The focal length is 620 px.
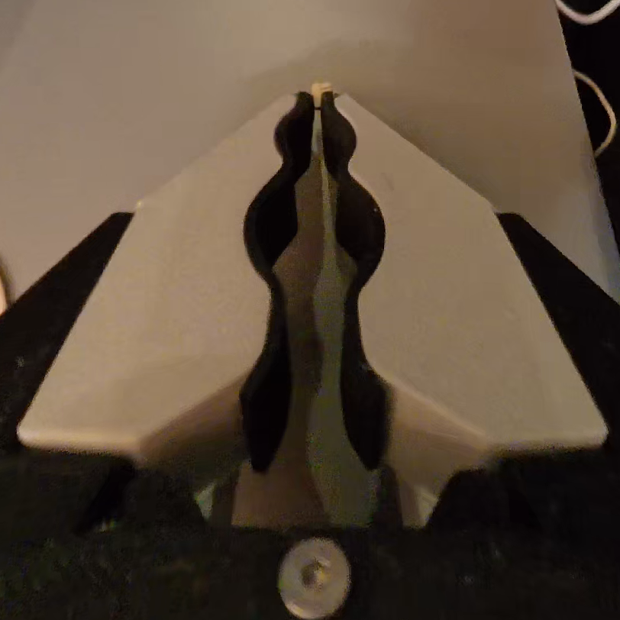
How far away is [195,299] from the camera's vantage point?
8.4 centimetres

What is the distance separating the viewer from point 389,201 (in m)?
0.10

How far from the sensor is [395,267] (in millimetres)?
87

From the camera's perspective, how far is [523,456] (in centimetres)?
6.8

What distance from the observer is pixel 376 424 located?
0.08 metres

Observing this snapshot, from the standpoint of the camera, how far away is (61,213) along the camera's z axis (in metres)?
0.16
